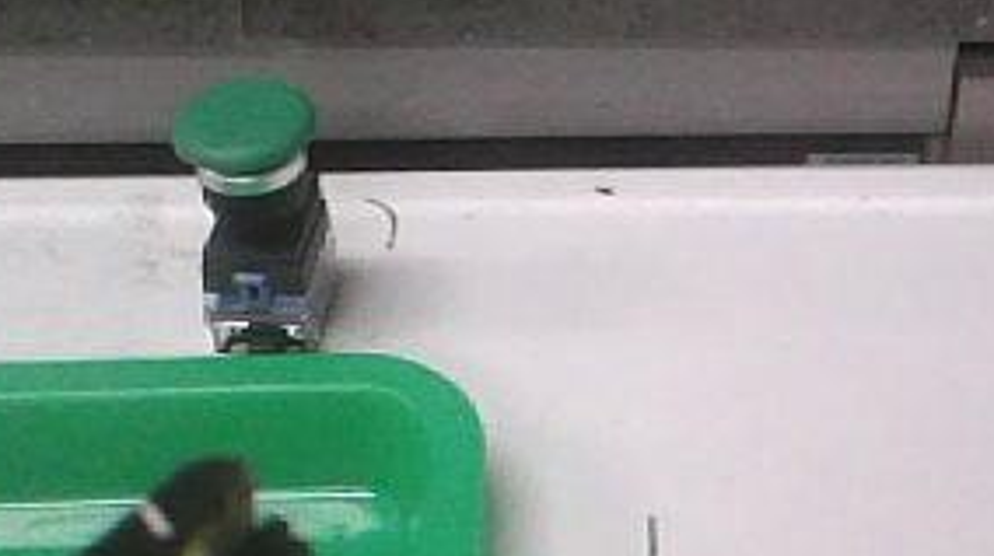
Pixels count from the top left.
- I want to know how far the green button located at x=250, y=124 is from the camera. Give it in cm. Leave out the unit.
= 47.3
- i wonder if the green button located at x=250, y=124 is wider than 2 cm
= yes
